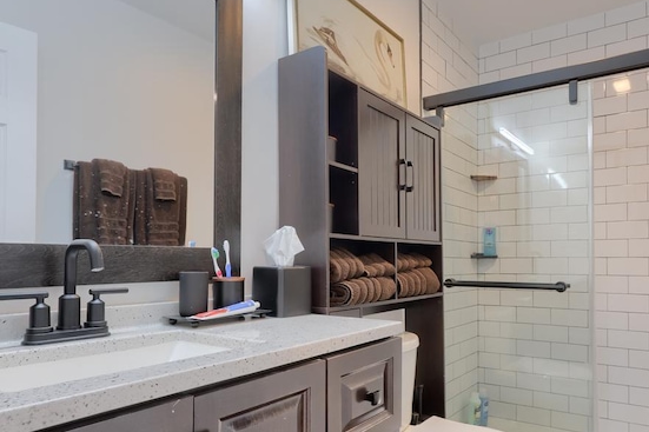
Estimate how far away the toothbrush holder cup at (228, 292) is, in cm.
140.0
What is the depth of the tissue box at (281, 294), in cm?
147.9
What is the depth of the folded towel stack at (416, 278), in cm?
213.5
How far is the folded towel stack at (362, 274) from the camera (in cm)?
172.7
